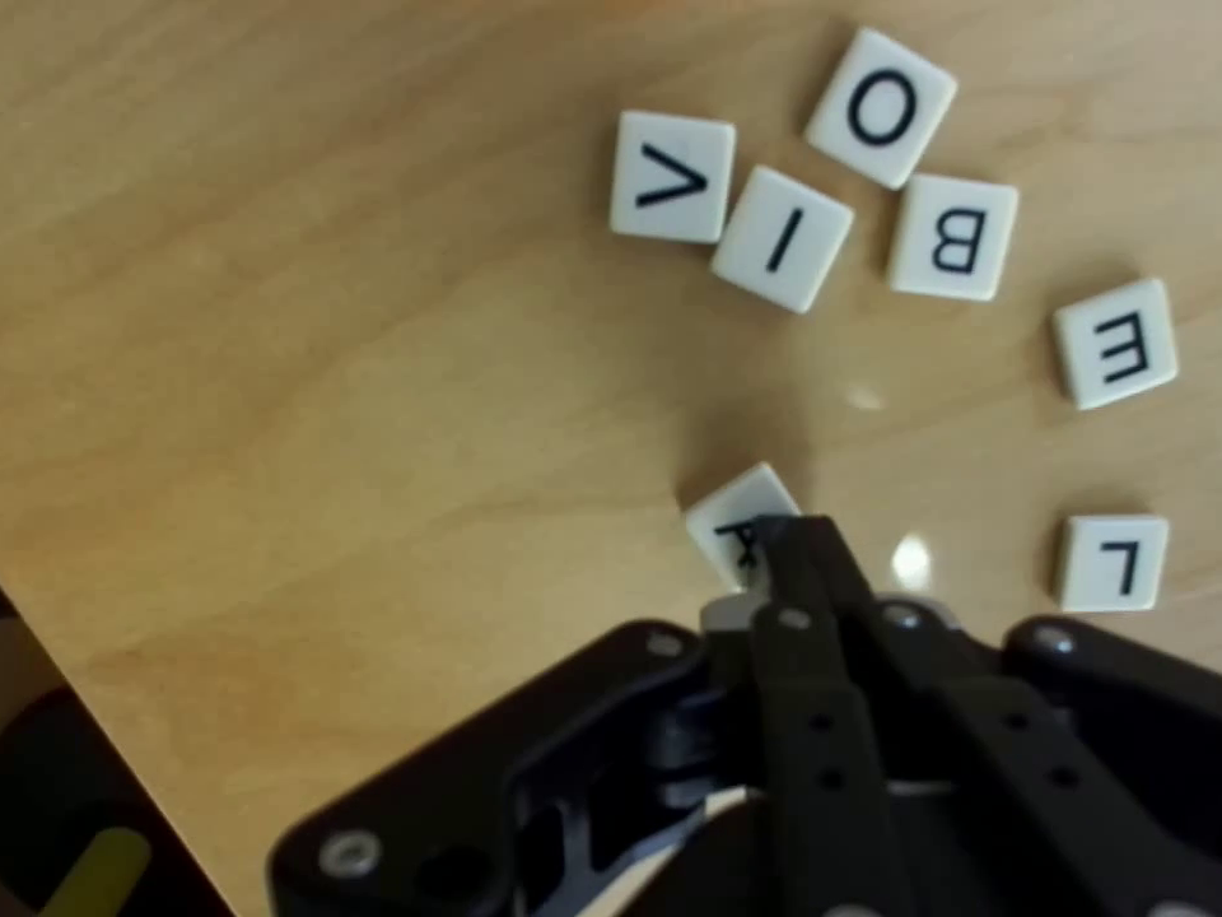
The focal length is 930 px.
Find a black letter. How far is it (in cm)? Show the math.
Pixel: (876, 78)
Edge pixels: (882, 70), (882, 145)
Size in the image = 145 − 70 = 75 px
Real size ≈ 1.1 cm
Distance = focal length × real size / size in the image = 930 × 1.1 / 75 = 13.6 cm
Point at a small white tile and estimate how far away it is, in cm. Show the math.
Pixel: (792, 220)
Edge pixels: (756, 293), (807, 186)
Size in the image = √((807 − 756)² + (293 − 186)²) = 119 px
Real size ≈ 1.9 cm
Distance = focal length × real size / size in the image = 930 × 1.9 / 119 = 14.8 cm
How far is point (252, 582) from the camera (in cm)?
17.2
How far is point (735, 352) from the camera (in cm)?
16.3
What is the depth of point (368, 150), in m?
0.149
